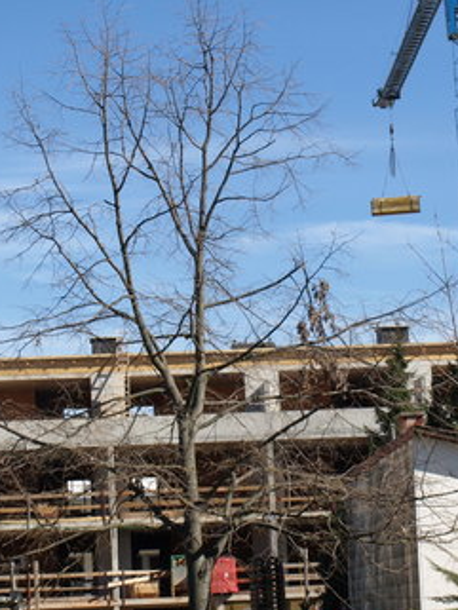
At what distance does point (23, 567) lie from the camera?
1512 inches

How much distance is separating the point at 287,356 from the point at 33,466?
3.47 m

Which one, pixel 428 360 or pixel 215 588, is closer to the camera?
pixel 215 588

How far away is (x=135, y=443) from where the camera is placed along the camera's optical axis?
58.0ft

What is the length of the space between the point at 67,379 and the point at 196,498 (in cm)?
2496

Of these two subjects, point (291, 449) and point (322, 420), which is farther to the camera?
point (322, 420)

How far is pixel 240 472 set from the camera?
1758 cm

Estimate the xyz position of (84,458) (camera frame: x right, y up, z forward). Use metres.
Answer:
(-1.76, -1.87, 17.04)

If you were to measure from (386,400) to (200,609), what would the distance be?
3.48 m

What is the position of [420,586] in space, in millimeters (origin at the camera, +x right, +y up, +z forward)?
(3167, -4639, 22953)

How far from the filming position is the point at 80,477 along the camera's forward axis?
21712 millimetres

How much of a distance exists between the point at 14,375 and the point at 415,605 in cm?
2346

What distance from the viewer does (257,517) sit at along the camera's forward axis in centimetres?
1718

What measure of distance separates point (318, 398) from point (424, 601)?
4.30 meters

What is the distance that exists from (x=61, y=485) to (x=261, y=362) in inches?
132

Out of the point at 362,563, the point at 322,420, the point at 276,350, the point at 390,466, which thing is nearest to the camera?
the point at 276,350

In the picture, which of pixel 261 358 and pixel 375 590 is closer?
pixel 261 358

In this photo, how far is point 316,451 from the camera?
59.9 ft

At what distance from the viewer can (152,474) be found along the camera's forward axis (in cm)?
1685

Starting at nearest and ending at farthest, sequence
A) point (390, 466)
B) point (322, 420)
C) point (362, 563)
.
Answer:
point (390, 466)
point (362, 563)
point (322, 420)

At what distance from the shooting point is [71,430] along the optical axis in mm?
17512

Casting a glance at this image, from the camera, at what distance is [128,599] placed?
141 ft

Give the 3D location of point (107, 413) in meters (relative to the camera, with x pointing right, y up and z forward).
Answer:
(-1.49, -1.33, 17.25)
